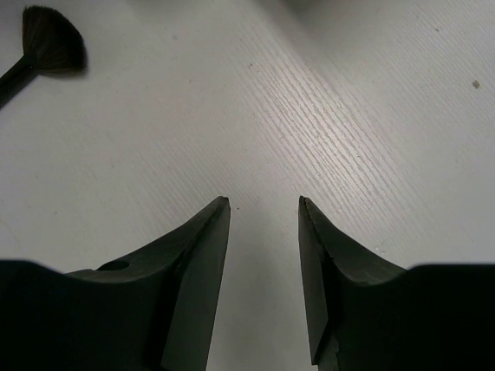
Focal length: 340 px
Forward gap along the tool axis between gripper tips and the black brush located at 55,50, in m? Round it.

About 0.17 m.

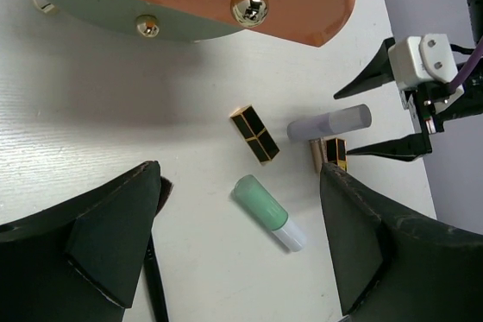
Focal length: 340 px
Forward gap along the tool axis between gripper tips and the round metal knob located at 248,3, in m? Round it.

About 0.10 m.

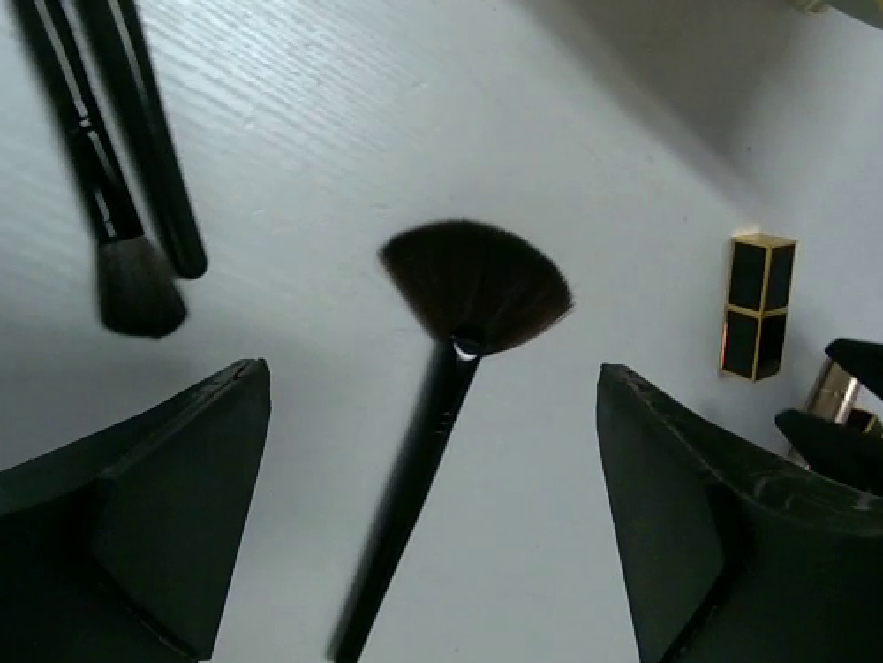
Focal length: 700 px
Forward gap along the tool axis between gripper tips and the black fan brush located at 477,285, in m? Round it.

About 0.09 m.

